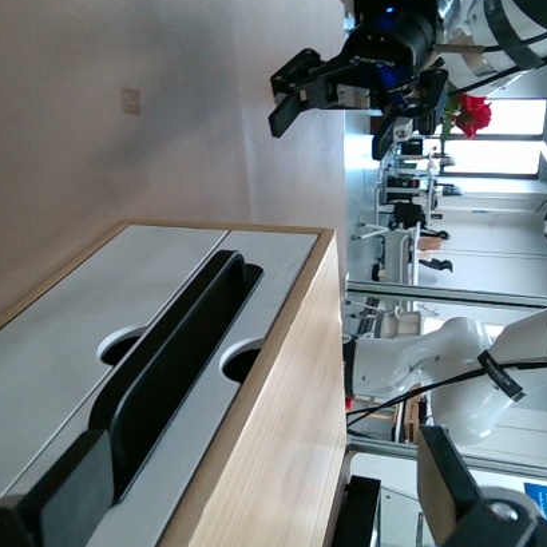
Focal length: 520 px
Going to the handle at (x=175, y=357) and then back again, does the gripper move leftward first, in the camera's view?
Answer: yes
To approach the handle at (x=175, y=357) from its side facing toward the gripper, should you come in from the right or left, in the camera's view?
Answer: right
